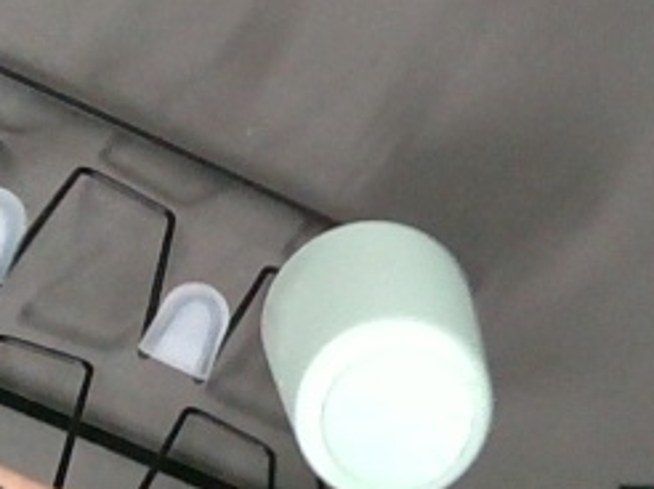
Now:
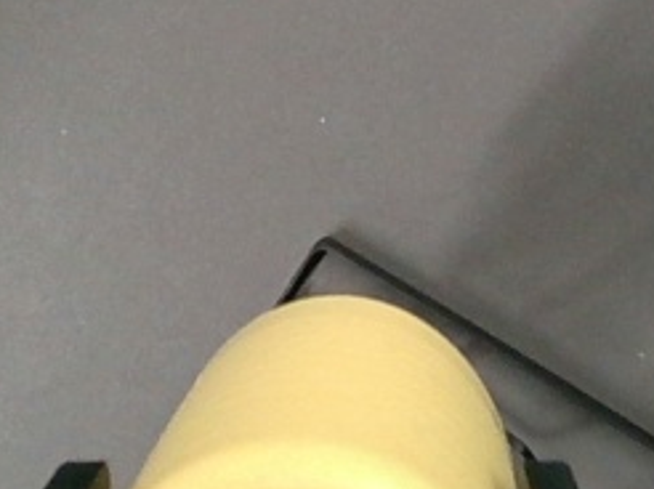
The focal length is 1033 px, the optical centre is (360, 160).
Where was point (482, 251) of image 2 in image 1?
[110, 61]
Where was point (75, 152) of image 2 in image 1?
out of view
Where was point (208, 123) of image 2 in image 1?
out of view
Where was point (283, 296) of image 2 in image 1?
out of view
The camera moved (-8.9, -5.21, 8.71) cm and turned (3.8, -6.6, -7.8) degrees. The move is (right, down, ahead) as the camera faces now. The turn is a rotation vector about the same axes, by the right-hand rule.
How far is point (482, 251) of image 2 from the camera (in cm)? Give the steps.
Same point in image 1: (110, 61)
Lens distortion: small
Without the rotation = (110, 61) rotated by (-3.8, 6.6, 7.8) degrees = (244, 107)
Disparity in x = 244 - 482 = -238 px
Pixels from centre = 244 - 360 = -116 px
Depth = (focal length × move right - pixels from centre × move ahead) / disparity = (1033 × (-8.9) - (-116) × 8.71) / (-238) = (-9193.7 - (-1010.36)) / (-238) = -8183.34 / (-238) = 34.4 cm
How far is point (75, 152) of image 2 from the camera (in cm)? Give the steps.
Same point in image 1: out of view, so can't triangulate
Depth by eye ≈ 34.2 cm
